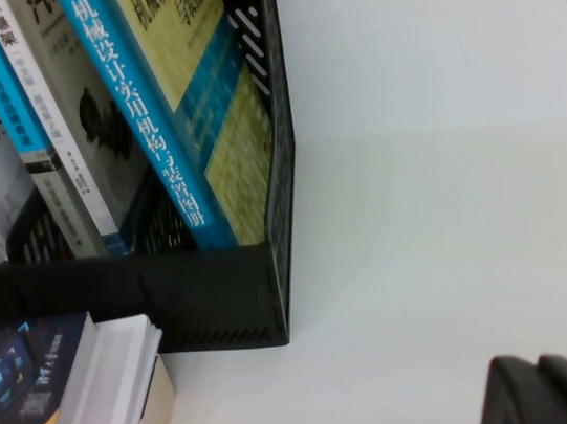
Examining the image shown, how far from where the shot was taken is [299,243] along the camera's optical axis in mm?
500

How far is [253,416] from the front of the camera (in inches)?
15.26

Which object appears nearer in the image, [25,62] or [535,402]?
[535,402]

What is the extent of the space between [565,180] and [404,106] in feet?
0.51

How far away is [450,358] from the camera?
1.312ft

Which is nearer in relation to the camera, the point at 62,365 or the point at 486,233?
the point at 62,365

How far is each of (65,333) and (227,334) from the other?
104 millimetres

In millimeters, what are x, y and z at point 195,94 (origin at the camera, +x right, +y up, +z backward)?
(-55, 73, -399)

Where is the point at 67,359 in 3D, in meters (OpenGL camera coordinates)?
(-0.119, -0.082, -0.351)

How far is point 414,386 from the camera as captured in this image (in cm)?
38.8

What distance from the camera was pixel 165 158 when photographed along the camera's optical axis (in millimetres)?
355

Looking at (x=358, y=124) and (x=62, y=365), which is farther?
(x=358, y=124)

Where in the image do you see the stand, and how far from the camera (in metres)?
(219, 307), 0.402 metres

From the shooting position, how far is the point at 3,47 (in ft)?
1.18

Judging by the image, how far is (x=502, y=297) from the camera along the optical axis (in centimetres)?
43.2

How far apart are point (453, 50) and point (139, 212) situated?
30.7cm

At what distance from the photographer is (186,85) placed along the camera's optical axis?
1.268 ft

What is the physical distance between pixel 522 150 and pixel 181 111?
322 mm
